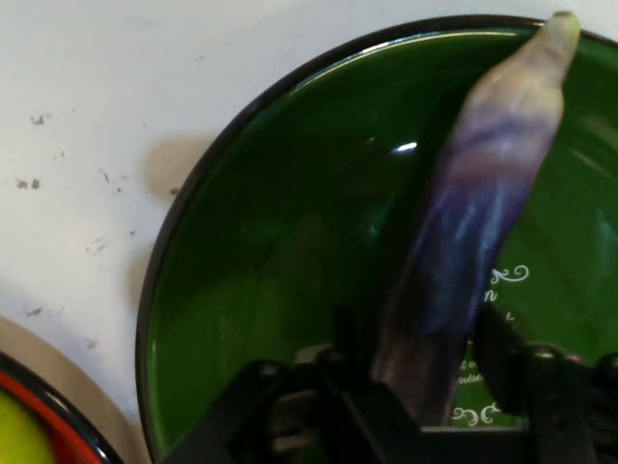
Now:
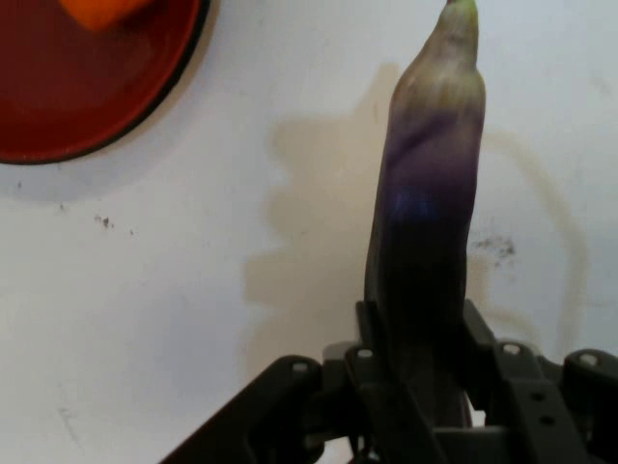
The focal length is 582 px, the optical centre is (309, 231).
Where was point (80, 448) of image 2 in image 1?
out of view
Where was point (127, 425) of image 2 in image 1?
out of view
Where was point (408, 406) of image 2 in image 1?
on the gripper
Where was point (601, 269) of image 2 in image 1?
out of view
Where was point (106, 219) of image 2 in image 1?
out of view
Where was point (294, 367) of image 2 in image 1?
on the gripper
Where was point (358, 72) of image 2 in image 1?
out of view
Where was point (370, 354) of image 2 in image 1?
on the gripper
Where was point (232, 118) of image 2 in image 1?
out of view
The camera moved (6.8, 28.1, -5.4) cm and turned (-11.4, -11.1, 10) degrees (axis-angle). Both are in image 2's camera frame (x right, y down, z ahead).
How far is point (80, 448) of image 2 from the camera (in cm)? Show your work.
Match in image 1: out of view, so can't triangulate
Depth by eye: about 43.5 cm
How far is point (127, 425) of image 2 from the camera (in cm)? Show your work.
Match in image 1: out of view, so can't triangulate
Depth by eye: about 42.2 cm
